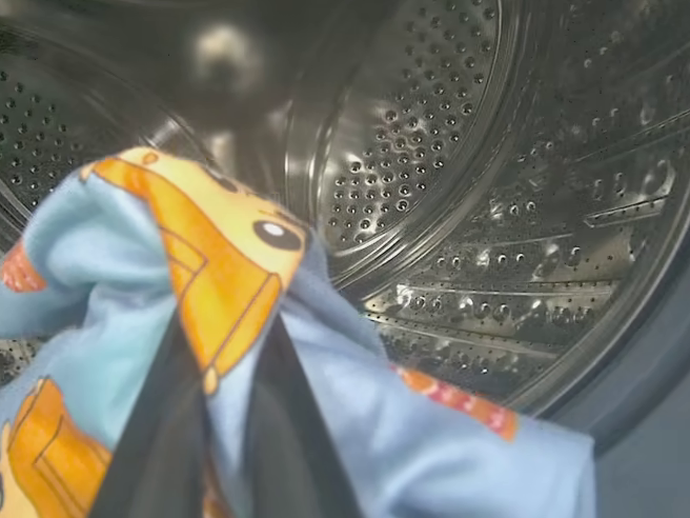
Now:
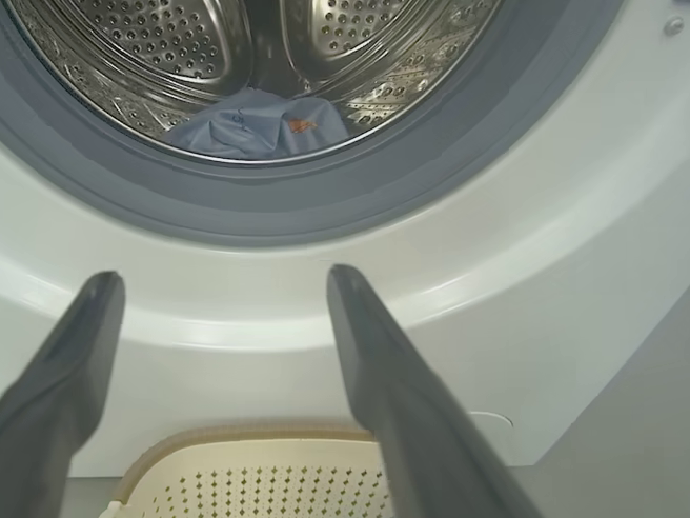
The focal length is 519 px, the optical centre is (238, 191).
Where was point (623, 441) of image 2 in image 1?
out of view
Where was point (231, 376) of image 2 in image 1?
out of view
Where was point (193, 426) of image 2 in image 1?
out of view
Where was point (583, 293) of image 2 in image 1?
out of view
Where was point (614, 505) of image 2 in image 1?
out of view
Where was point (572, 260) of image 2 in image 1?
out of view
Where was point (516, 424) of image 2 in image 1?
out of view
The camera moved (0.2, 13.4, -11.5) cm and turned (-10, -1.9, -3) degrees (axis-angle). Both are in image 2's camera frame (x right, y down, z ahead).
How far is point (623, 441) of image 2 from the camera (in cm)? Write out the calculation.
Same point in image 1: out of view, so can't triangulate
Depth by eye ≈ 51.8 cm
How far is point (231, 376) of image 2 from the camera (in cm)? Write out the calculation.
Same point in image 1: out of view, so can't triangulate
Depth by eye ≈ 36.5 cm
